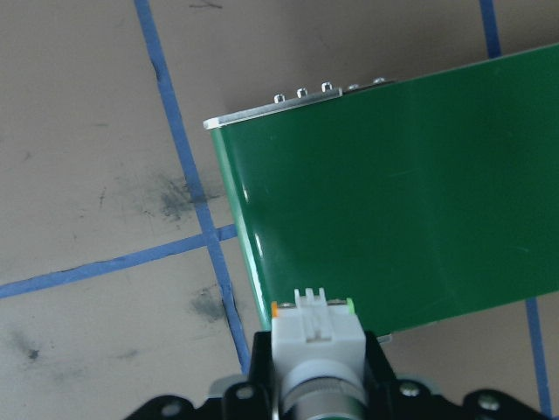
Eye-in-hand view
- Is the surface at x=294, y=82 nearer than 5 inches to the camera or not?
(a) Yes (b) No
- b
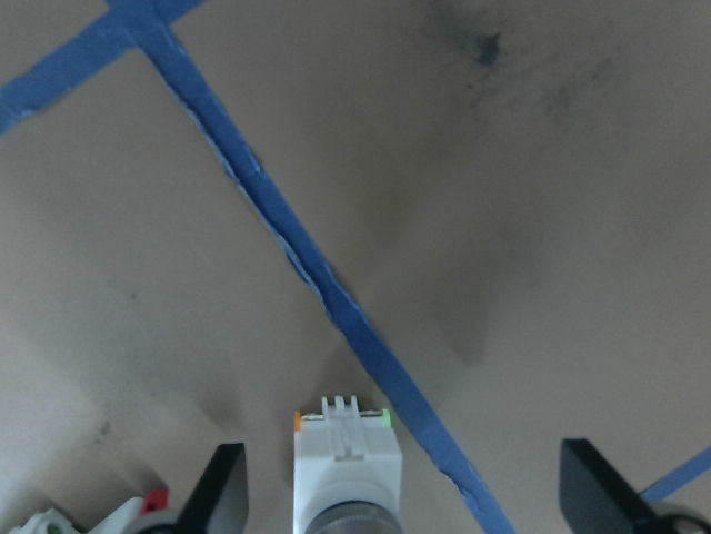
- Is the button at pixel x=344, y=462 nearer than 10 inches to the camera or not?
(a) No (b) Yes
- b
